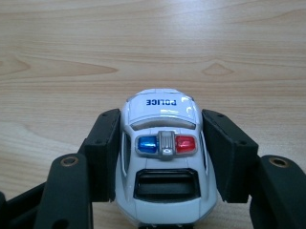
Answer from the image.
[request] pixel (173, 100) further than 200 mm from cam
[reply] No
[request] I want to know how far the white toy police car at (162, 162) is from the camera.
[reply] In camera coordinates, the white toy police car at (162, 162) has a depth of 63 mm.
[request] What's the as-the-crow-flies distance from pixel (253, 127) to the white toy police car at (162, 162)?
[reply] The distance of pixel (253, 127) from the white toy police car at (162, 162) is about 92 mm.
[request] camera distance: pixel (253, 127) less than pixel (227, 41)?
[reply] Yes
[request] Tell me if pixel (237, 44) is beyond 300 mm from the camera.
[reply] No
